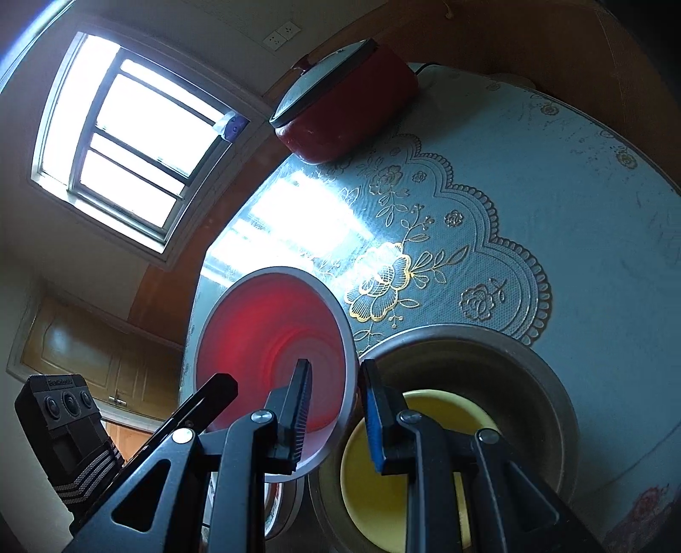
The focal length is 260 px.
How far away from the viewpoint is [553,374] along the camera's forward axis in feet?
0.297

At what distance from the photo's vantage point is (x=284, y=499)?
7.16 inches

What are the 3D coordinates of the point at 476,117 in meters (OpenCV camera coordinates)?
(0.195, -0.248, 0.259)

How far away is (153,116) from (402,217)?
159.2 centimetres

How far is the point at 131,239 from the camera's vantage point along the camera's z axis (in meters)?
1.417

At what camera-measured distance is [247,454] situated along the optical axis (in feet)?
0.197

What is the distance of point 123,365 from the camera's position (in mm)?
1893

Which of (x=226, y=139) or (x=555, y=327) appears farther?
(x=226, y=139)

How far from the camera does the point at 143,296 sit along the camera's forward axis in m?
1.857

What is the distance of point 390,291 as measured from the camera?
0.260 metres

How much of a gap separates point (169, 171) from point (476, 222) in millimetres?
1687

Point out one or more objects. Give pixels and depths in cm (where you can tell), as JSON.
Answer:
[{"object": "steel bowl", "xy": [532, 362], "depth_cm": 10.1}, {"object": "window", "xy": [124, 131]}]

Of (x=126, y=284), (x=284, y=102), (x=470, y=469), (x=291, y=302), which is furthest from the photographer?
(x=126, y=284)

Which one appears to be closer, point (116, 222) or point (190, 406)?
point (190, 406)

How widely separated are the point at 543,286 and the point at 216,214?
165.8 cm

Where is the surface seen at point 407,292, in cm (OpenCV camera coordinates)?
(7.0, -0.4, 24.5)

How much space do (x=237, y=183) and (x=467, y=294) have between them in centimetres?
145.5

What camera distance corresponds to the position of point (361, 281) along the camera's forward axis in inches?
11.58
